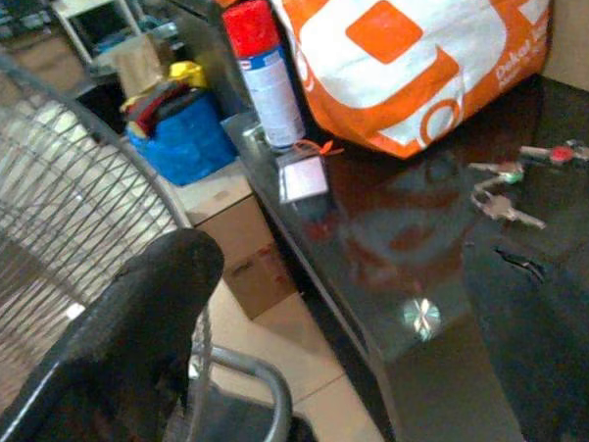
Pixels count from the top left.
Q1. whether the spot at (355,2) is farther from the viewer than the spot at (323,204)
A1. No

Q2. What distance separates the red cap @ (251,27) from the camera? Tell me briefly.
A2. Close to 45.2 cm.

Q3. Which of the two, the spot at (368,132) or the spot at (548,178), is further from the camera? Tell me briefly.
A3. It's the spot at (368,132).

Q4. Which of the spot at (467,51) or the spot at (296,127) is the shorter distance from the camera? Tell me briefly.
A4. I'd say the spot at (467,51).

Q5. Looking at this photo, what's the depth of the spot at (468,2)? Tell me briefly.
A5. 38.6 cm or so.

Q6. How far is the red cap @ (251,27) to the spot at (355,2)? Tell me briefly.
A6. Best guess: 13.5 cm.

